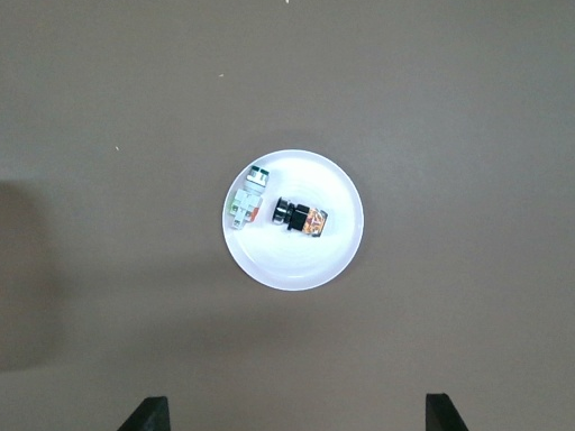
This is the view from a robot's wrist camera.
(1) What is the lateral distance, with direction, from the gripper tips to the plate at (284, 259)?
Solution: 4.1 cm left
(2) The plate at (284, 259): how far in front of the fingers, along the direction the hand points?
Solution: 42.7 cm
